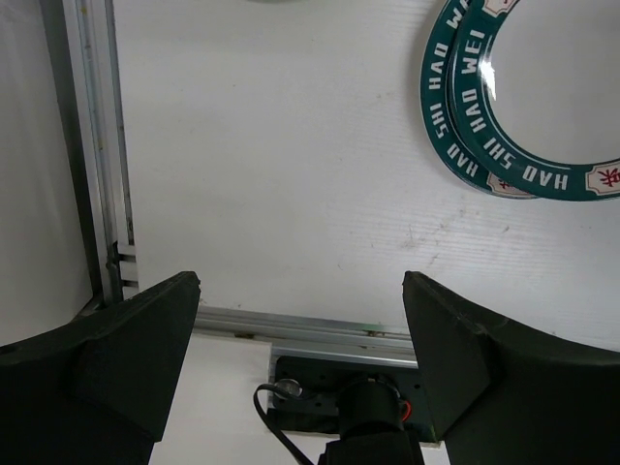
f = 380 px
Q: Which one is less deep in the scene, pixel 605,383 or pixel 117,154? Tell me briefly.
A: Should be pixel 605,383.
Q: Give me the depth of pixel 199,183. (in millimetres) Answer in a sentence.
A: Its depth is about 319 mm.
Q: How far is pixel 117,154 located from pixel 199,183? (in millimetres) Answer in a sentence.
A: It's about 73 mm.
